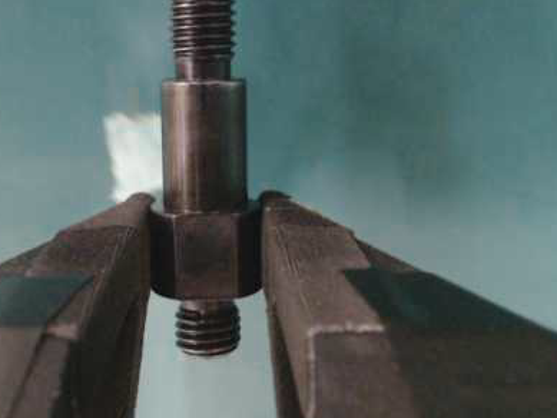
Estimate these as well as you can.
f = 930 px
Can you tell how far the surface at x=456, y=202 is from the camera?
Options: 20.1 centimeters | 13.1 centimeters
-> 20.1 centimeters
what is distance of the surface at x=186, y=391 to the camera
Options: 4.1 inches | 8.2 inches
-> 8.2 inches
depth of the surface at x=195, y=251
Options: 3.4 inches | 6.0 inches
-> 6.0 inches
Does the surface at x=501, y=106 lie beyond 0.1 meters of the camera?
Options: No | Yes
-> Yes
